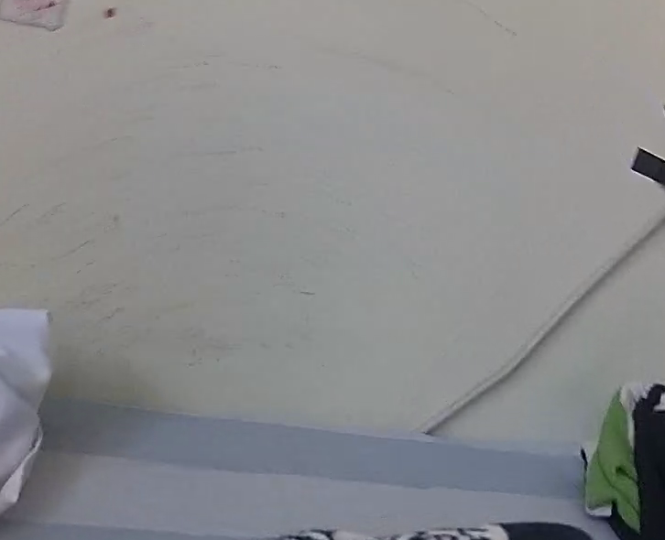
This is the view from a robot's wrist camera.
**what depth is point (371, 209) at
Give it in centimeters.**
40.6 cm

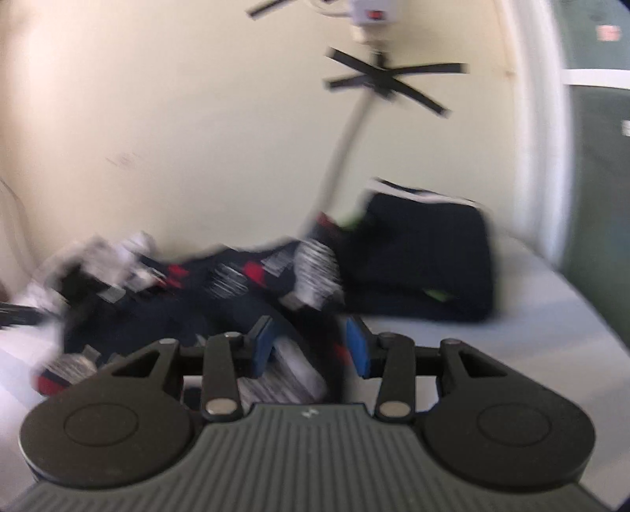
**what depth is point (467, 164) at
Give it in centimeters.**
40.1 cm

